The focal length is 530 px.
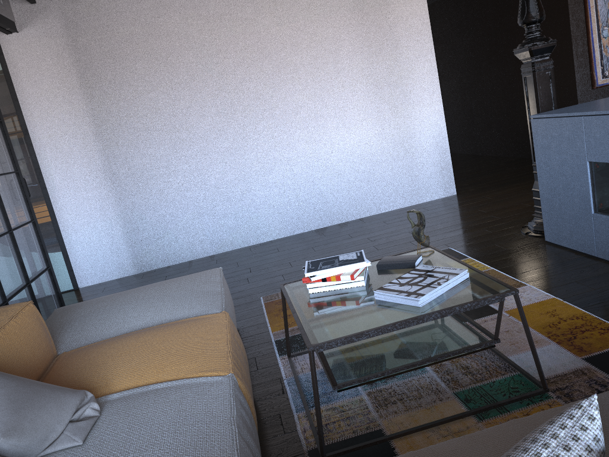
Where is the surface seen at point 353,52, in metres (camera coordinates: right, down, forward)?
(0.48, -1.76, 5.16)

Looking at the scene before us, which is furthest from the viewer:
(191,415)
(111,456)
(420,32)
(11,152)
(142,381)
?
(420,32)

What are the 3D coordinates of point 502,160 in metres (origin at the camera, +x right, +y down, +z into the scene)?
(2.67, -0.96, 7.10)

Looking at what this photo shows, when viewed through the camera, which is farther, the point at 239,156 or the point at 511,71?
the point at 511,71

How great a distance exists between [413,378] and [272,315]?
1.25 m

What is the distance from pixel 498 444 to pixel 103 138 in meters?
4.62

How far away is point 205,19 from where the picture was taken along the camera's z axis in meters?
4.88

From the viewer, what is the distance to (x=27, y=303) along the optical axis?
89.5 inches

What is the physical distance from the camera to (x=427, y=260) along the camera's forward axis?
2.35m

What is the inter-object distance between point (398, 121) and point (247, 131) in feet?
5.03

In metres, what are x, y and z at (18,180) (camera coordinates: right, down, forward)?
(-2.11, -0.38, 3.89)

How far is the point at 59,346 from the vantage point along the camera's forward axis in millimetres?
2425

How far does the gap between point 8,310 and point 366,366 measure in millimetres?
1464

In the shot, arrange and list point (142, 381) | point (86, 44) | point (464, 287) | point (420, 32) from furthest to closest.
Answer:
point (420, 32) → point (86, 44) → point (464, 287) → point (142, 381)

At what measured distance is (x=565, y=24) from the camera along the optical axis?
5.54 meters

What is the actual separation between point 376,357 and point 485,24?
20.8 feet

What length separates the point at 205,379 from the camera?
1.73m

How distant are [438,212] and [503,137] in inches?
116

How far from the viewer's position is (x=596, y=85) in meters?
5.59

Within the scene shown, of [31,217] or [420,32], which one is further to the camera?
[420,32]

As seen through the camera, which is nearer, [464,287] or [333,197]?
[464,287]

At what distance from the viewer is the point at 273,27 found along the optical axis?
499cm

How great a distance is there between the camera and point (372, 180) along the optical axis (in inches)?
213
